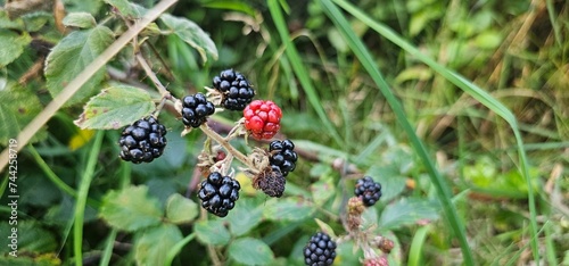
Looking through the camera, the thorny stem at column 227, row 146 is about 34 centimeters away.
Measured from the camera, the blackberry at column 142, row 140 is 32 centimeters away.
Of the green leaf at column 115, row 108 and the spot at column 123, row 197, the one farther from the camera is the spot at column 123, row 197.
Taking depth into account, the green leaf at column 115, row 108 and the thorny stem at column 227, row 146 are 5 centimeters apart.
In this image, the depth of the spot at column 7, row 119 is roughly 38 centimeters.
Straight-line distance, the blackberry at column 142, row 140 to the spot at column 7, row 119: 9 centimeters.
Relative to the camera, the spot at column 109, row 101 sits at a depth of 34 centimeters.
